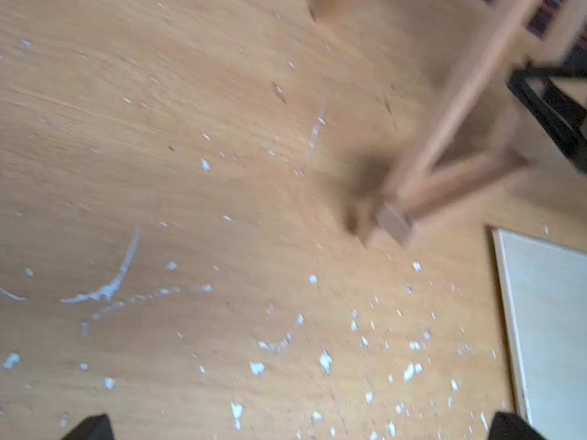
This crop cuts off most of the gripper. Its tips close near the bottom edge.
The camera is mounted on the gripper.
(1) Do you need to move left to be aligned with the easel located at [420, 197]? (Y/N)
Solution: N
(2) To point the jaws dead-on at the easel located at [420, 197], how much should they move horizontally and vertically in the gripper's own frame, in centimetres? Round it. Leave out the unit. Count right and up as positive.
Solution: [10, -3]
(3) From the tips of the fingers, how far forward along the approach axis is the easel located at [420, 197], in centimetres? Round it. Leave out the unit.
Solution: 21
